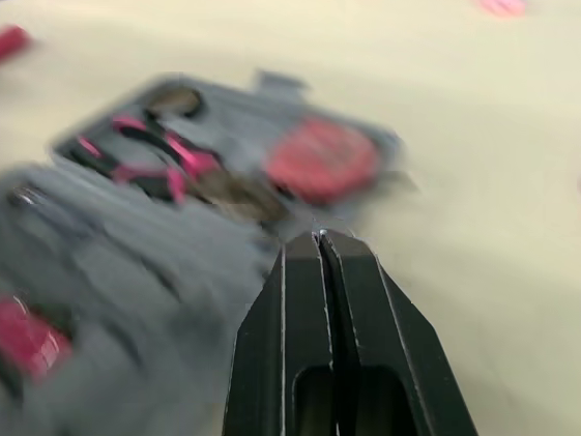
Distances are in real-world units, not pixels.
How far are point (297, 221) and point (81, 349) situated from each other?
0.361ft

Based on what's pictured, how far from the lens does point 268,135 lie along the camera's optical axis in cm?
26.4

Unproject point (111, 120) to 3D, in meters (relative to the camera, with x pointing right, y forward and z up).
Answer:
(-0.123, 0.275, 0.067)

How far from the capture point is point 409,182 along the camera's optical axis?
23.0 centimetres

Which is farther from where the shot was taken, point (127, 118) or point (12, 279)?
point (127, 118)

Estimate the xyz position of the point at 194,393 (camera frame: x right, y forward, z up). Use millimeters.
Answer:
(-35, 147, -64)

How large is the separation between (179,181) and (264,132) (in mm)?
71

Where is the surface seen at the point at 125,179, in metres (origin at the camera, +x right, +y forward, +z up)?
(-0.094, 0.230, 0.022)

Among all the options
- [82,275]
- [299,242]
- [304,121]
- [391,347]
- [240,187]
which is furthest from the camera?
[304,121]

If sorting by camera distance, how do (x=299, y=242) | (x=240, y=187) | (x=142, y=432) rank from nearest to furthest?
1. (x=299, y=242)
2. (x=142, y=432)
3. (x=240, y=187)

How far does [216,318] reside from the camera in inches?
6.61

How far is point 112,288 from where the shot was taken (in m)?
0.182

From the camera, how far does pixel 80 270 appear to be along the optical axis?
0.192 m

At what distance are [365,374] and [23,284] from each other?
7.57 inches

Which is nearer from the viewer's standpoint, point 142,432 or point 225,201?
point 142,432

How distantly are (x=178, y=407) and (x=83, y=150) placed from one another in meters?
0.181

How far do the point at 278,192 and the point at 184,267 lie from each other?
0.209 ft

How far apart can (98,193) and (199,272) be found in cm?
8.7

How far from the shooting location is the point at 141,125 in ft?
0.871

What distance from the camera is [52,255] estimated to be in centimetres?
20.3

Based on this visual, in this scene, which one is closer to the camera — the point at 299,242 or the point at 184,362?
the point at 299,242

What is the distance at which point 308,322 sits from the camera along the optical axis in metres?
0.064

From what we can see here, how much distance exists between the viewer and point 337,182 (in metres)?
0.213
